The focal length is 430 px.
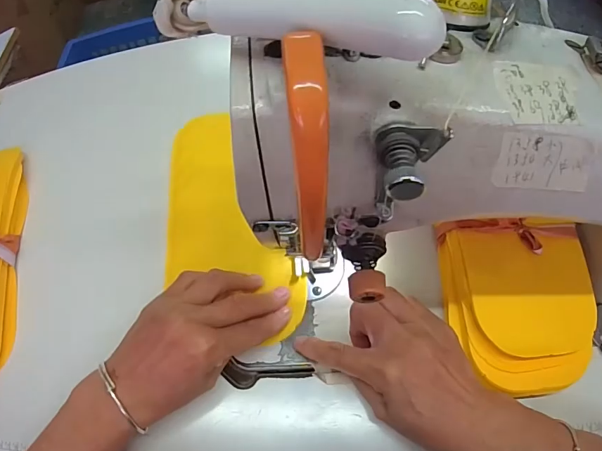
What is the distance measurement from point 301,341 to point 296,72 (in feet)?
0.765

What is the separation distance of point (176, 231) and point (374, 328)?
188mm

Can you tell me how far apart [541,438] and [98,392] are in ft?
1.011

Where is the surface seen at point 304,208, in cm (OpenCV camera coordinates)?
(0.1, -0.6, 14.7)

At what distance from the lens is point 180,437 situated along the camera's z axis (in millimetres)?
289

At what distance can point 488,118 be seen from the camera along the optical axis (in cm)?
15.3

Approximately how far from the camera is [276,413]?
0.298 m

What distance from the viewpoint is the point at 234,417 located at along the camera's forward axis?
0.296m

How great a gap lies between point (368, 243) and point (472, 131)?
0.279 ft

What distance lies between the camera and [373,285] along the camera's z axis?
21.4 centimetres

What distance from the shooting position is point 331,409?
0.299 meters

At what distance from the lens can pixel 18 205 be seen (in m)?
0.389

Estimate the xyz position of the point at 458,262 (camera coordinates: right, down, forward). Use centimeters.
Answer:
(12.5, 2.5, 32.7)

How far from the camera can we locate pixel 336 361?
28.3 centimetres

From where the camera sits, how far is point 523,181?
0.569ft

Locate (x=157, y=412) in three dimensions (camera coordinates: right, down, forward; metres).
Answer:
(-0.095, 0.124, 0.258)
